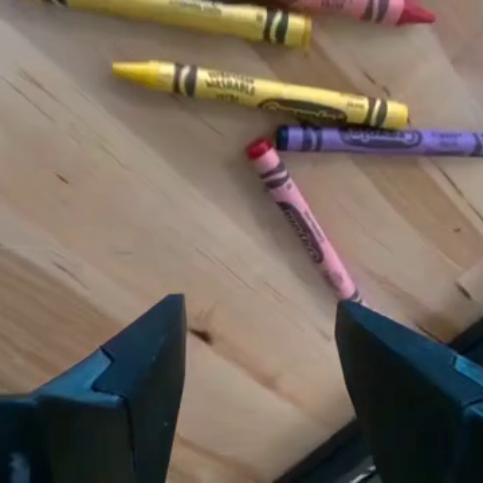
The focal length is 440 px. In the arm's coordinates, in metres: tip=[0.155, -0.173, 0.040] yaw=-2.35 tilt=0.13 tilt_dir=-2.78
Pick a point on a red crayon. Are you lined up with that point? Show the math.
Red crayon: pixel (269, 165)
Spot straight below the gripper: (245, 235)
Gap right in the picture ~ 0.007 m
Gap up in the picture ~ 0.027 m
Picture right, in the arm's axes = (cos(yaw), sin(yaw)) = (cos(-2.35), sin(-2.35)) = (-0.703, -0.711)
Picture up, in the arm's axes = (-sin(yaw), cos(yaw)) = (0.711, -0.703)
Move = gap right * picture right + gap up * picture up = 0.007 * (-0.703, -0.711) + 0.027 * (0.711, -0.703) = (0.014, -0.024) m
New position = tip + move = (0.155, -0.173) + (0.014, -0.024) = (0.169, -0.197) m
Distance to move = sqrt(0.014**2 + (-0.024)**2) = 0.028 m
Lined up (within 0.02 m)? 0.028 >= 0.02, so no
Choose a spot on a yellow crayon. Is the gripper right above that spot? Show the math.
Yellow crayon: pixel (319, 105)
Spot straight below the gripper: (245, 235)
Gap right in the picture ~ 0.022 m
Gap up in the picture ~ 0.046 m
Picture right, in the arm's axes = (cos(yaw), sin(yaw)) = (cos(-2.35), sin(-2.35)) = (-0.703, -0.711)
Picture up, in the arm's axes = (-sin(yaw), cos(yaw)) = (0.711, -0.703)
Move = gap right * picture right + gap up * picture up = 0.022 * (-0.703, -0.711) + 0.046 * (0.711, -0.703) = (0.017, -0.048) m
New position = tip + move = (0.155, -0.173) + (0.017, -0.048) = (0.172, -0.221) m
Distance to move = sqrt(0.017**2 + (-0.048)**2) = 0.051 m
Lined up (within 0.02 m)? 0.051 >= 0.02, so no
